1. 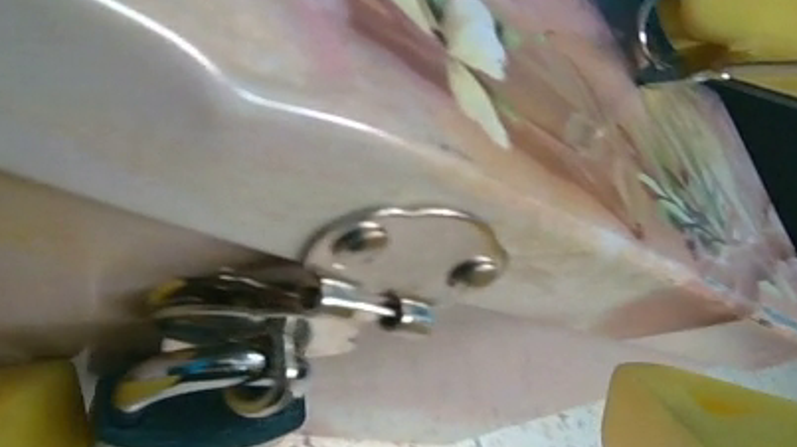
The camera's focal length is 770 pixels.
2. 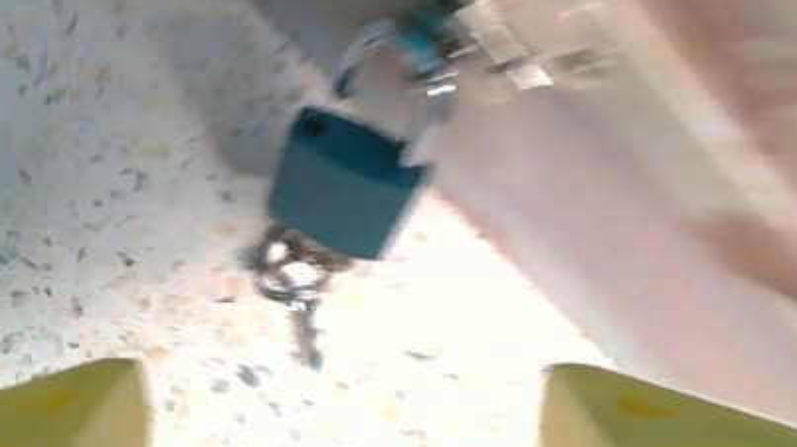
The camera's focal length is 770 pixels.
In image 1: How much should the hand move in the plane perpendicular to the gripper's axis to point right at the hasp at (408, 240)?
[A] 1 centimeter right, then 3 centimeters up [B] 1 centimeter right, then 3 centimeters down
[A]
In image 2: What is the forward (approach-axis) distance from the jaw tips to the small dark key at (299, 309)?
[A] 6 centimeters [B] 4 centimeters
[A]
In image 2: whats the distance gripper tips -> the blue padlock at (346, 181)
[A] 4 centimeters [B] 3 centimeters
[A]
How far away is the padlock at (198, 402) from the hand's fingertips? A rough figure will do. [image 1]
2 centimeters
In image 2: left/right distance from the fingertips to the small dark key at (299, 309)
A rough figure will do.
1 centimeter left
